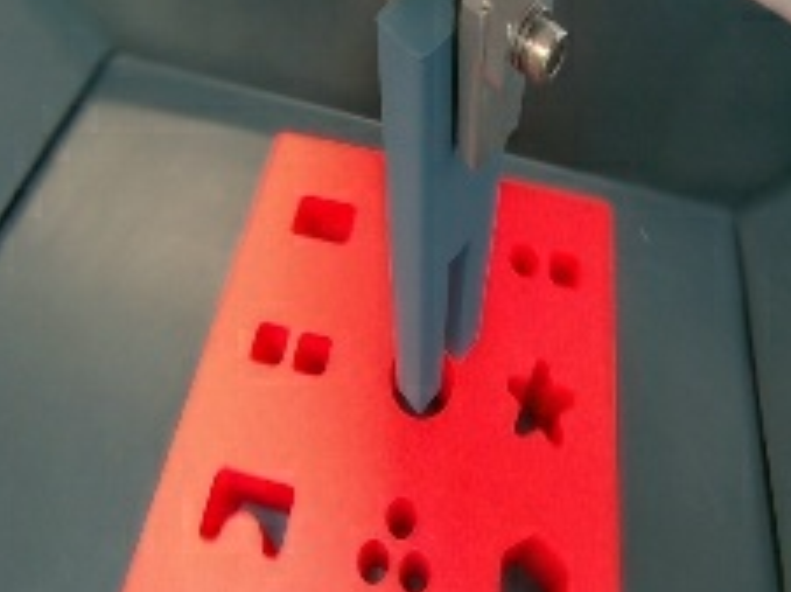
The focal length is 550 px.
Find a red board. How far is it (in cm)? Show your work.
Location: (477, 530)
Edges: (197, 380), (617, 471)
Size in pixels = √((617 − 197)² + (471 − 380)²) = 430 px
Real size ≈ 22.7 cm
Depth = focal length × real size / size in pixels = 550 × 22.7 / 430 = 29.0 cm
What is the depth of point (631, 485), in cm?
33.1
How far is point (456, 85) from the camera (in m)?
0.133
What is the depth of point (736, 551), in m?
0.316
